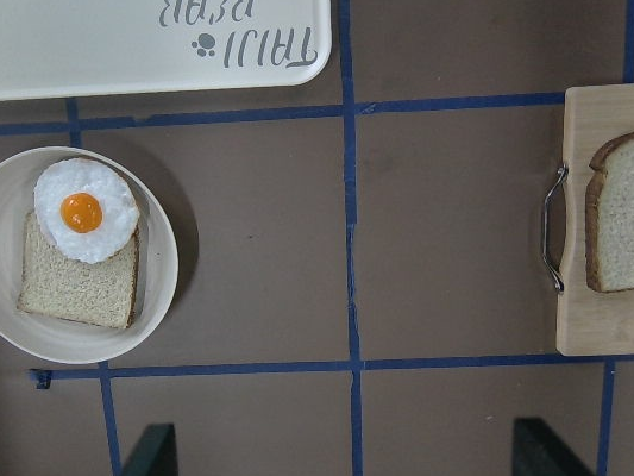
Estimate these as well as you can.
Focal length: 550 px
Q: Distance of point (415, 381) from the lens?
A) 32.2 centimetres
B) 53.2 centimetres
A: B
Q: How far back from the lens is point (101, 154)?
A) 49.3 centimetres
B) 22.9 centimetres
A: A
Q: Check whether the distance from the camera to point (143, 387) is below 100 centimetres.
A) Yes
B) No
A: A
